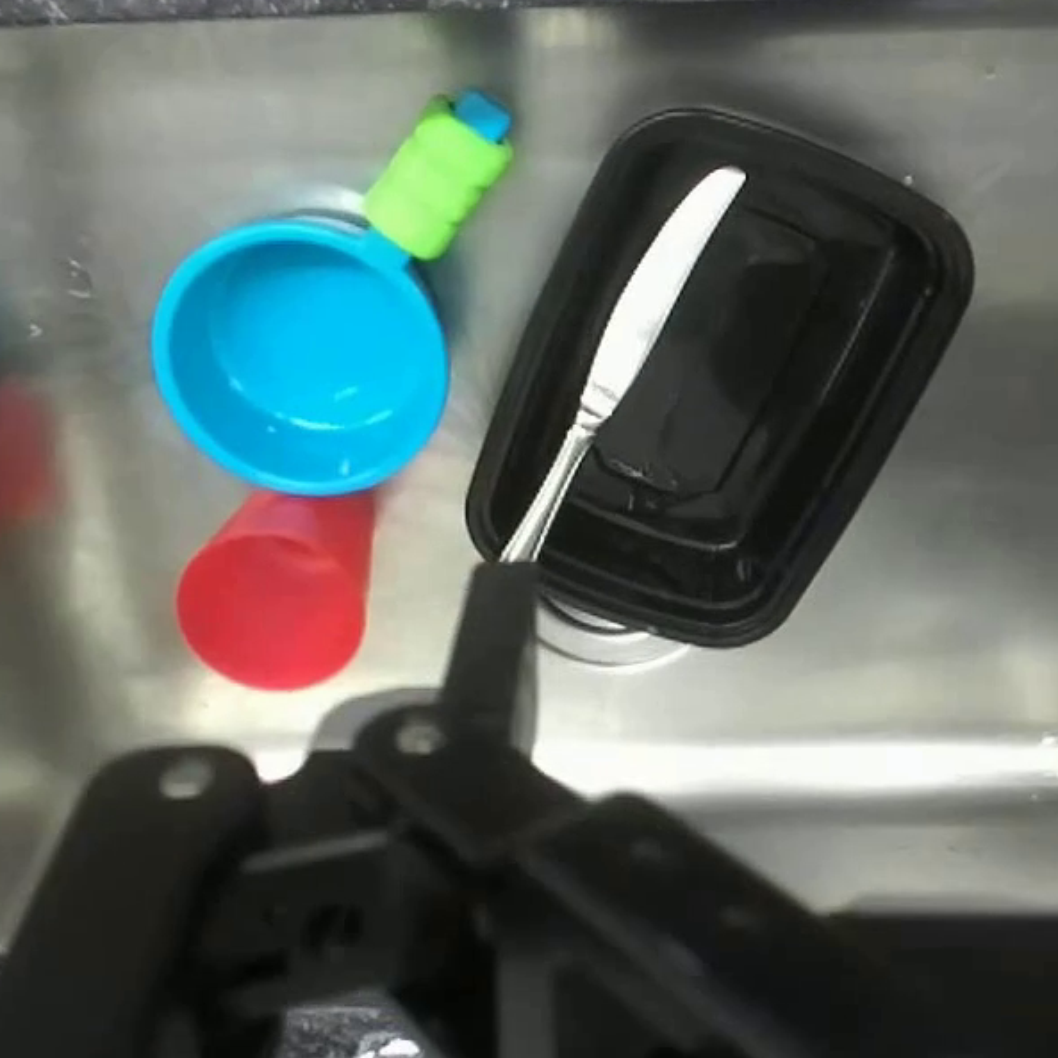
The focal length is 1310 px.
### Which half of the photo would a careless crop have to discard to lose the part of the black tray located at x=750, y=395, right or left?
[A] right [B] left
A

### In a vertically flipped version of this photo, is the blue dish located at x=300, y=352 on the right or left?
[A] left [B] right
A

